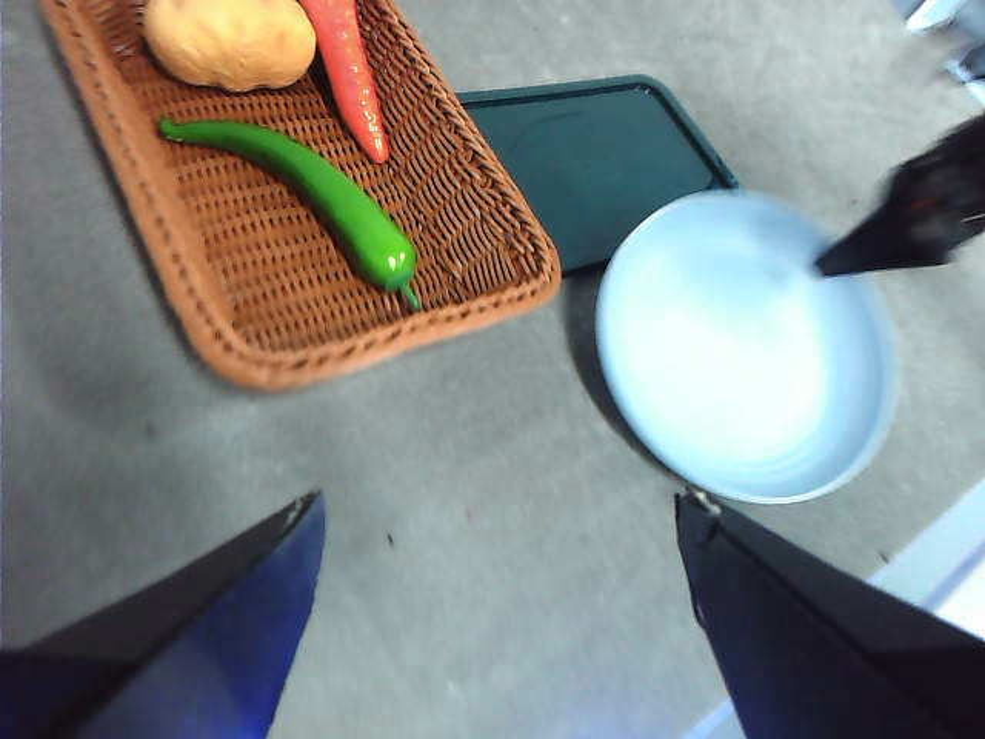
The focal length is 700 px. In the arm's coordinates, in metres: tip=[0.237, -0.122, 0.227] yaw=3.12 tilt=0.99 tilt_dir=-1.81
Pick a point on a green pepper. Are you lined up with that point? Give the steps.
Green pepper: pixel (380, 253)
Spot straight below the gripper: (347, 697)
Error right in the image ~ -0.015 m, after correcting for the viewing angle (in raw pixels, the point is right of the landing spot)
Error up in the image ~ 0.205 m
Image right, in the arm's axes = (cos(yaw), sin(yaw)) = (cos(3.12), sin(3.12)) = (-1.000, 0.022)
Image up, in the arm's axes = (-sin(yaw), cos(yaw)) = (-0.022, -1.000)
Move = error right * image right + error up * image up = -0.015 * (-1.000, 0.022) + 0.205 * (-0.022, -1.000) = (0.010, -0.205) m
New position = tip + move = (0.237, -0.122) + (0.010, -0.205) = (0.247, -0.327) m
Length of the move = sqrt(0.010**2 + (-0.205)**2) = 0.205 m
Lined up (within 0.02 m)? 0.205 >= 0.02, so no
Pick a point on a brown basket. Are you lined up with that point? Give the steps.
Brown basket: pixel (271, 307)
Spot straight below the gripper: (347, 697)
Error right in the image ~ -0.065 m
Error up in the image ~ 0.180 m
Image right, in the arm's axes = (cos(yaw), sin(yaw)) = (cos(3.12), sin(3.12)) = (-1.000, 0.022)
Image up, in the arm's axes = (-sin(yaw), cos(yaw)) = (-0.022, -1.000)
Move = error right * image right + error up * image up = -0.065 * (-1.000, 0.022) + 0.180 * (-0.022, -1.000) = (0.061, -0.181) m
New position = tip + move = (0.237, -0.122) + (0.061, -0.181) = (0.298, -0.303) m
Length of the move = sqrt(0.061**2 + (-0.181)**2) = 0.191 m
Lined up (within 0.02 m)? 0.191 >= 0.02, so no
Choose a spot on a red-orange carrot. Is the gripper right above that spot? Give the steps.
Red-orange carrot: pixel (340, 26)
Spot straight below the gripper: (347, 697)
Error right in the image ~ -0.058 m
Error up in the image ~ 0.353 m
Image right, in the arm's axes = (cos(yaw), sin(yaw)) = (cos(3.12), sin(3.12)) = (-1.000, 0.022)
Image up, in the arm's axes = (-sin(yaw), cos(yaw)) = (-0.022, -1.000)
Move = error right * image right + error up * image up = -0.058 * (-1.000, 0.022) + 0.353 * (-0.022, -1.000) = (0.050, -0.354) m
New position = tip + move = (0.237, -0.122) + (0.050, -0.354) = (0.287, -0.476) m
Length of the move = sqrt(0.050**2 + (-0.354)**2) = 0.358 m
Lined up (within 0.02 m)? 0.358 >= 0.02, so no
